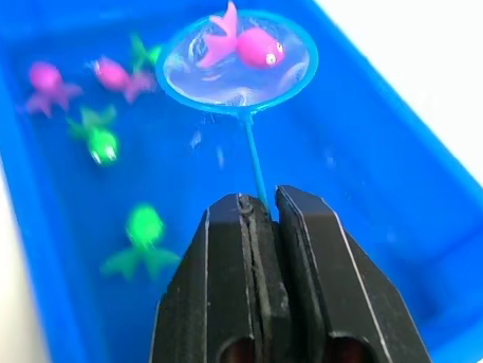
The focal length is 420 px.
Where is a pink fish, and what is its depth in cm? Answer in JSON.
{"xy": [111, 74], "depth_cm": 25.9}
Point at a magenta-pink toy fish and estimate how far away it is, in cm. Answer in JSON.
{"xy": [45, 78], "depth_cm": 25.4}
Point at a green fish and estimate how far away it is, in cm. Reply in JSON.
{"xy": [101, 142], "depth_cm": 23.1}
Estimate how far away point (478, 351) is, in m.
0.154
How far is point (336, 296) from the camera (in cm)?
5.9
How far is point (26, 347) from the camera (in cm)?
20.1
